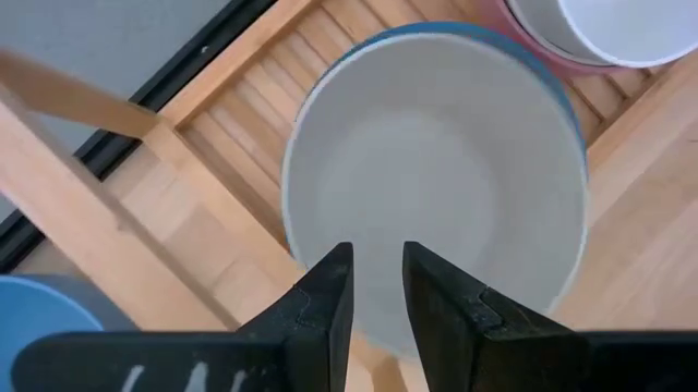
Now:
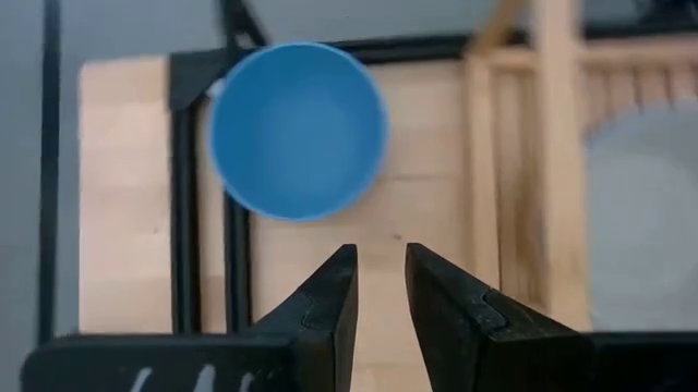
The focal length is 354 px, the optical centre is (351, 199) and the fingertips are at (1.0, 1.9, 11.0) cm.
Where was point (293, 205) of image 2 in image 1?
out of view
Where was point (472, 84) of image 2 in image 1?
[168, 161]
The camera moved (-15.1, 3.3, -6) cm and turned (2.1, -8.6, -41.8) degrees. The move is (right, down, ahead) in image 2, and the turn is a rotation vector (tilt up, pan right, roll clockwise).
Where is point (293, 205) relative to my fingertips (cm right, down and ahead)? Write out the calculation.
Match in image 1: out of view, so can't triangulate
Depth by eye ≈ 31.2 cm
Right of the camera = (x - centre x) · depth / focal length = (293 - 351) · 31.2 / 354 = -5.1 cm
Down from the camera = (y - centre y) · depth / focal length = (205 - 199) · 31.2 / 354 = 0.5 cm
From the fingertips = (right, down, depth) - fingertips = (-5.1, 0.5, 31.2) - (1.0, 1.9, 11.0) = (-6.1, -1.4, 20.2) cm
Would closing now pinch that exact spot? no
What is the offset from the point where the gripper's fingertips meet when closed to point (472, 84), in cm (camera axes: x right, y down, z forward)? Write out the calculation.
Match in image 1: (168, 161)
Lens distortion: small
Corrected for the turn = (168, 161) rotated by (-2.1, 8.6, 41.8) degrees = (290, 87)
Disparity in x = 290 - 472 = -182 px
Pixels from centre = 290 - 351 = -61 px
Depth = (focal length · move right - pixels from centre · move ahead) / disparity = (354 · (-15.1) - (-61) · (-6)) / (-182) = (-5345.4 - 366) / (-182) = -5711.4 / (-182) = 31.4 cm
Right of the camera = (x - centre x) · depth / focal length = (472 - 351) · 31.4 / 354 = 10.7 cm
Down from the camera = (y - centre y) · depth / focal length = (84 - 199) · 31.4 / 354 = -10.2 cm
From the fingertips = (right, down, depth) - fingertips = (10.7, -10.2, 31.4) - (1.0, 1.9, 11.0) = (9.7, -12.1, 20.4) cm
Would closing now pinch that exact spot? no
